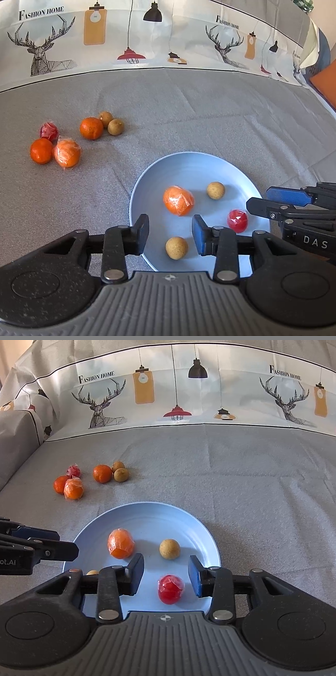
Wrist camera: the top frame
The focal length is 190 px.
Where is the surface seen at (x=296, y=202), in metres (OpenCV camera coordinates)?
(0.144, 0.038, 0.179)

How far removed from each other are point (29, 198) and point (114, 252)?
0.211 meters

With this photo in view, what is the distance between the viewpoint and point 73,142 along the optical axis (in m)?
0.246

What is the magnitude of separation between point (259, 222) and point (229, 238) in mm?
204

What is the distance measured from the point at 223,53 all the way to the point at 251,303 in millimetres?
774

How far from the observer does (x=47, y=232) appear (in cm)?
19.4

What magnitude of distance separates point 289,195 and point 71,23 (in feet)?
1.980

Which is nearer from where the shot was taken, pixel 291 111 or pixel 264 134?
pixel 264 134

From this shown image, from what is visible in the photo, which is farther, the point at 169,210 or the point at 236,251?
the point at 169,210

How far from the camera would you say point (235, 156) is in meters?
0.351

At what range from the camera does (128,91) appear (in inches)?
15.05

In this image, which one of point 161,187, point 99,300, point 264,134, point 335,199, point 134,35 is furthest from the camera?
point 134,35

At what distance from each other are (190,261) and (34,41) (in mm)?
611

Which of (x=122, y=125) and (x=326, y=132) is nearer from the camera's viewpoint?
(x=122, y=125)

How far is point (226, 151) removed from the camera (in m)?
0.355

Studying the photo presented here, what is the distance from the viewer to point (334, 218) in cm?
10.9

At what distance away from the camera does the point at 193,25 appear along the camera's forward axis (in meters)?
0.508

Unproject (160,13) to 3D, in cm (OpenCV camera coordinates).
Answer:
(-2.6, -46.2, 44.1)

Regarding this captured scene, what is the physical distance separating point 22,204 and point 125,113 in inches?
9.36

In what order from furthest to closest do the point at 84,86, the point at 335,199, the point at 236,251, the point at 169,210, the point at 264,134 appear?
the point at 264,134 > the point at 84,86 > the point at 169,210 > the point at 335,199 > the point at 236,251

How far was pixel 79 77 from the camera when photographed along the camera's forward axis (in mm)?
377

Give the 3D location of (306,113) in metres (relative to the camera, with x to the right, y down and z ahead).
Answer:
(0.551, -0.220, 0.602)

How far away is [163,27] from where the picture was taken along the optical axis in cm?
47.7
